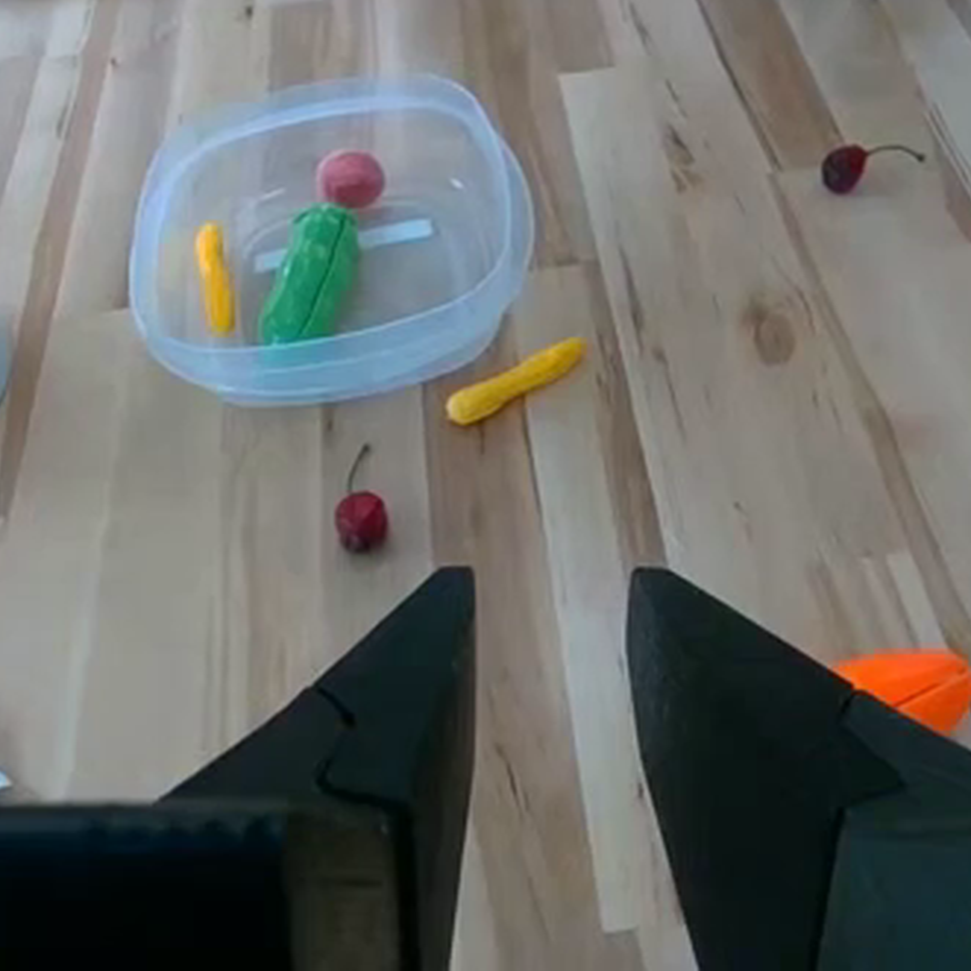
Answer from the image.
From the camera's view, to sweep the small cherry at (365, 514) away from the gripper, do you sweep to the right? no
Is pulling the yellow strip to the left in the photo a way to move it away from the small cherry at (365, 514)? no
